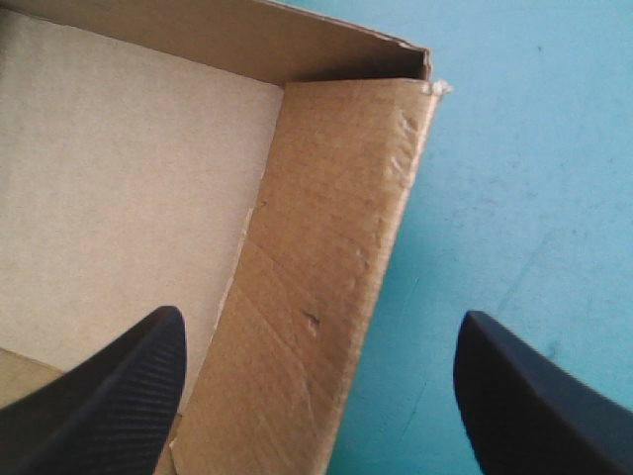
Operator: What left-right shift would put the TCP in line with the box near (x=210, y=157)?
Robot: Left 2.2 inches.
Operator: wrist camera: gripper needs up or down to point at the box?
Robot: Up.
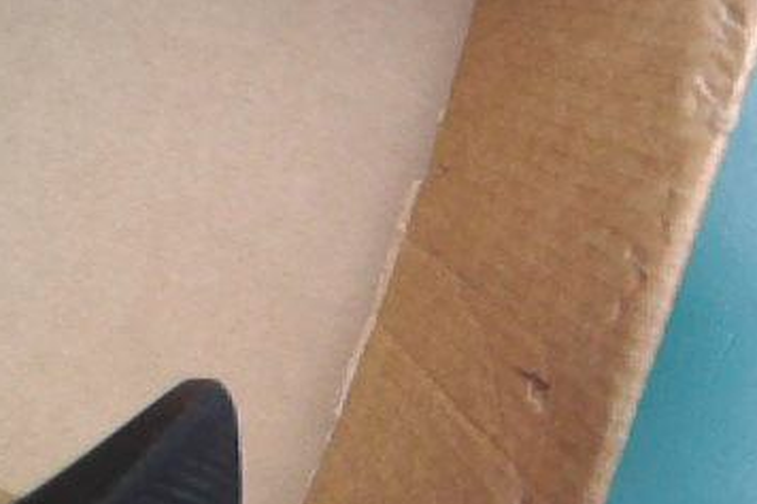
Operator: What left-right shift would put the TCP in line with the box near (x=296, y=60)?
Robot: Left 2.3 inches.
